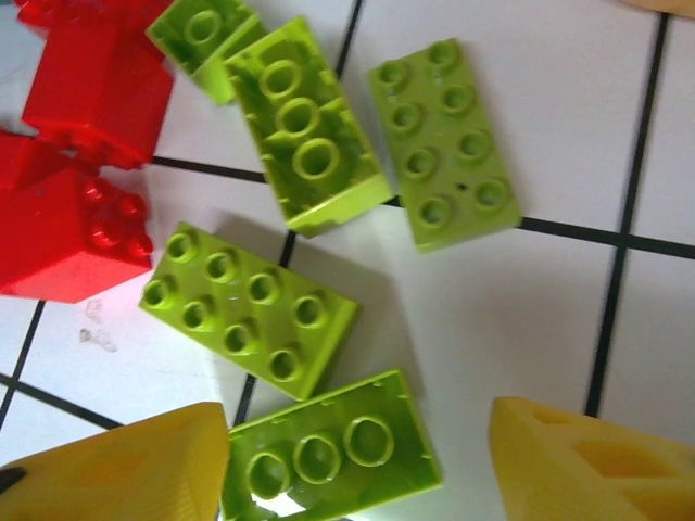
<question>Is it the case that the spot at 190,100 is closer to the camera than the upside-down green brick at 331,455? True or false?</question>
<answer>False</answer>
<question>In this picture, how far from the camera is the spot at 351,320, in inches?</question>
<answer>Approx. 5.1 in</answer>
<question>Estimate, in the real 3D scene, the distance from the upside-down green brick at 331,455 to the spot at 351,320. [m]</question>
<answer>Approx. 0.038 m</answer>
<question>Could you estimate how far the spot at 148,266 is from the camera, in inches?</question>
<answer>Approx. 6.2 in</answer>
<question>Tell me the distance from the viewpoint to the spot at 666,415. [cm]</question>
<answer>Approx. 11.0 cm</answer>
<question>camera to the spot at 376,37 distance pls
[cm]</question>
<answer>Approx. 15.4 cm</answer>
